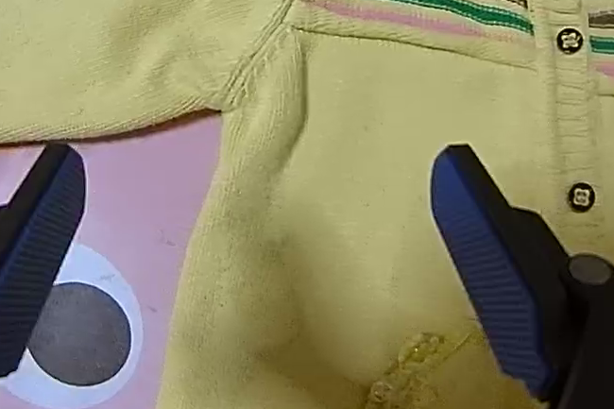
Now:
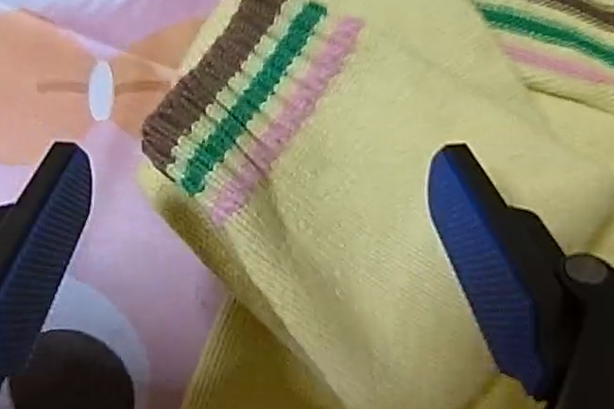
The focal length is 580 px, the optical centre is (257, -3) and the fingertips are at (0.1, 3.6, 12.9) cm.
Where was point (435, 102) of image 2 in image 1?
[329, 62]
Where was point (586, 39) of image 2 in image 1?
[457, 1]
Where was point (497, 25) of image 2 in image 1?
out of view
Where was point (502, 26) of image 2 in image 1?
out of view
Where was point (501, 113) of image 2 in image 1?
[385, 66]
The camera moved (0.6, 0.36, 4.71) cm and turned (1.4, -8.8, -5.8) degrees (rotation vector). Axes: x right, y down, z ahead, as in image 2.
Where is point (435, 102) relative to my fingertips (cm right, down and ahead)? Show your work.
Match in image 1: (329, 62)
Lens distortion: too large to triangulate
Depth by eye: about 15.5 cm
Right of the camera: about 5.0 cm
Down from the camera: about 2.9 cm
Offset = (right, down, depth) - fingertips = (5.0, 2.9, 15.5) - (0.1, 3.6, 12.9) = (4.9, -0.7, 2.6) cm
Would closing now pinch that exact spot? no
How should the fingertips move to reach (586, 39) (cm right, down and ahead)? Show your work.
Match in image 1: (457, 1)
Lens distortion: too large to triangulate
Depth by eye: about 18.3 cm
Right of the camera: about 11.7 cm
Down from the camera: about 1.5 cm
Offset = (right, down, depth) - fingertips = (11.7, 1.5, 18.3) - (0.1, 3.6, 12.9) = (11.6, -2.1, 5.4) cm
Would closing now pinch that exact spot? no
